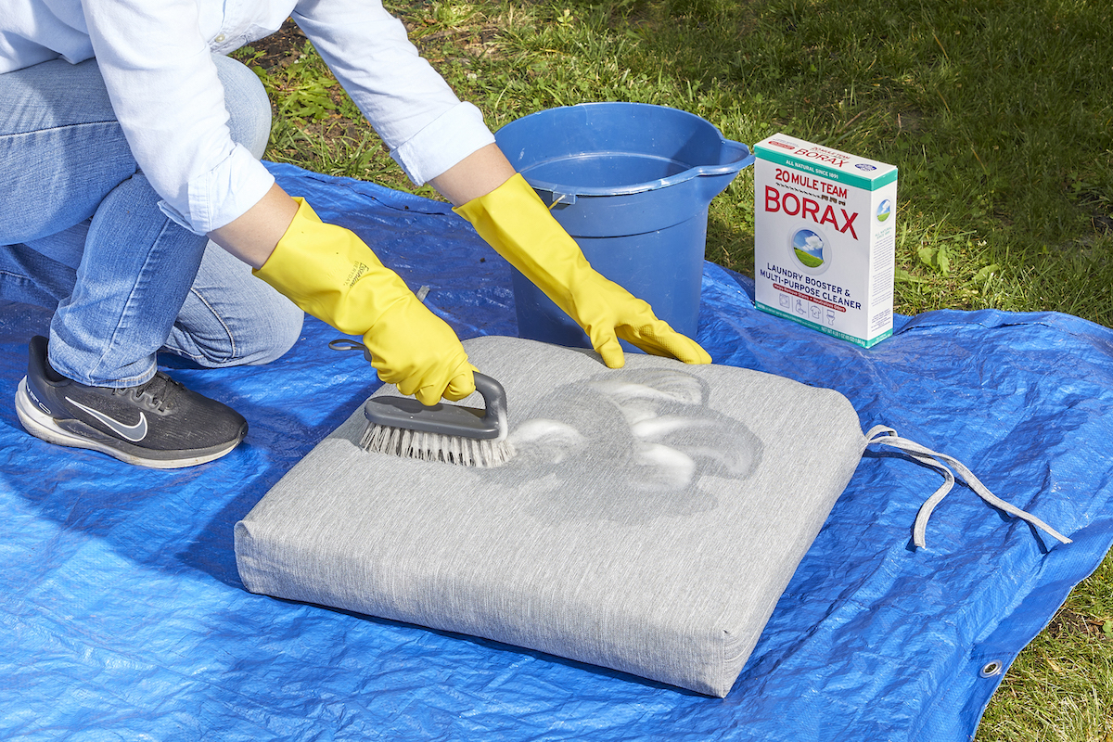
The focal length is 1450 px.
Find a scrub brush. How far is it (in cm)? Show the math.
Pixel: (441, 428)
Opposite edges: (366, 428), (506, 428)
Size in pixels = 506 − 366 = 140 px
Real size ≈ 14.1 cm
Distance from the camera = focal length × real size ÷ size in pixels = 1450 × 14.1 ÷ 140 = 146.0 cm
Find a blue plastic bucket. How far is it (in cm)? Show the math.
Pixel: (624, 202)
Opposite edges: (624, 345), (627, 105)
Size in pixels = √((627 − 624)² + (345 − 105)²) = 240 px
Real size ≈ 28.6 cm
Distance from the camera = focal length × real size ÷ size in pixels = 1450 × 28.6 ÷ 240 = 172.8 cm
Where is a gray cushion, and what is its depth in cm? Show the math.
Pixel: (574, 515)
Opposite edges: (236, 551), (850, 475)
Size in pixels = √((850 − 236)² + (551 − 475)²) = 619 px
Real size ≈ 60.0 cm
Distance from the camera = focal length × real size ÷ size in pixels = 1450 × 60.0 ÷ 619 = 140.5 cm
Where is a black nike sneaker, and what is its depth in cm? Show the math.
Pixel: (124, 416)
Opposite edges: (16, 394), (243, 439)
Size in pixels = √((243 − 16)² + (439 − 394)²) = 231 px
Real size ≈ 25.9 cm
Distance from the camera = focal length × real size ÷ size in pixels = 1450 × 25.9 ÷ 231 = 162.6 cm
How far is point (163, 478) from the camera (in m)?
1.619
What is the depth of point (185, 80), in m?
1.311
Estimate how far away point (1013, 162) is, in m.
2.112
